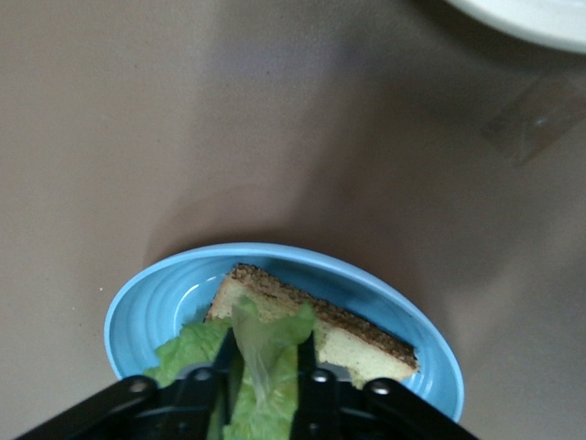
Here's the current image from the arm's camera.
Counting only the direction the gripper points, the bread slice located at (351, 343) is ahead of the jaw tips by 1.2 centimeters.
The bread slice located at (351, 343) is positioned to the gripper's right.
